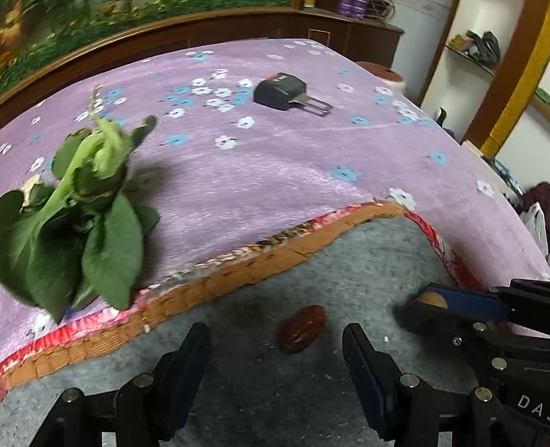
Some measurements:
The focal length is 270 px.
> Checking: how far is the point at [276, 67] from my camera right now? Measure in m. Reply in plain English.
The depth of the point at [276, 67] is 0.349 m.
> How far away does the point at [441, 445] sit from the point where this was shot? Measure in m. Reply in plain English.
From the viewpoint of this photo, the point at [441, 445] is 0.093 m away.
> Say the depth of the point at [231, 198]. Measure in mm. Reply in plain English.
From the viewpoint of this photo, the point at [231, 198] is 194 mm away.
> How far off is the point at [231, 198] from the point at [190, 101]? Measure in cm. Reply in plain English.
The point at [190, 101] and the point at [231, 198] sit about 17.3 cm from each other.
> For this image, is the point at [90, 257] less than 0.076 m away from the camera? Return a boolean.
false
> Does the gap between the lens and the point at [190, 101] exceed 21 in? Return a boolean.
false
